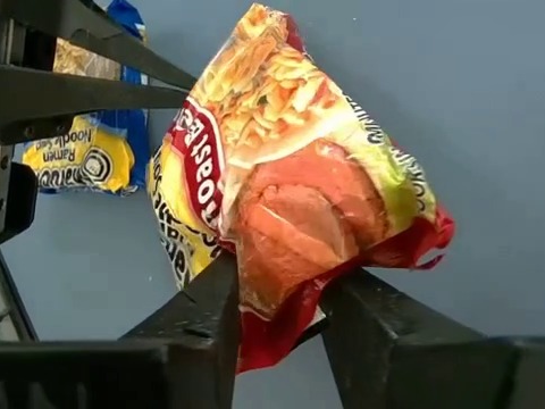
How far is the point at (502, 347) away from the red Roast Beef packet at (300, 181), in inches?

2.1 inches

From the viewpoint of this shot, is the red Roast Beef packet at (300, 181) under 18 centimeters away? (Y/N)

Y

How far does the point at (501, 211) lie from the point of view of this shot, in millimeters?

122 millimeters

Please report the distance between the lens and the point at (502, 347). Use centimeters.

4.0 centimeters

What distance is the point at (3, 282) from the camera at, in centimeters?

31.7 centimeters

